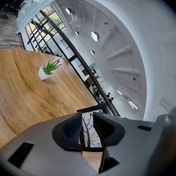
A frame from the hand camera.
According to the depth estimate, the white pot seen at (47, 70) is 0.19m from the camera.
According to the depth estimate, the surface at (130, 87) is 3.65m from the camera.
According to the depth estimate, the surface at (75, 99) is 0.40m from the camera.
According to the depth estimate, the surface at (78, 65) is 5.43m from the camera.
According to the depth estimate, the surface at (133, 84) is 3.19m from the camera.
